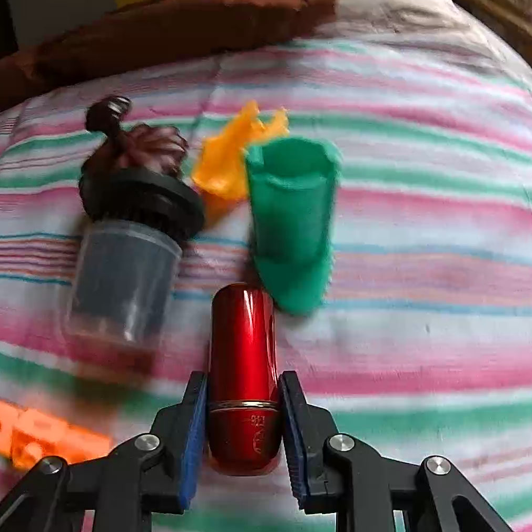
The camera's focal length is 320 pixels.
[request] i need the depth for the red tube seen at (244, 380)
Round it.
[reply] 10 cm or so.
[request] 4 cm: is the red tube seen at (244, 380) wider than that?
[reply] No.
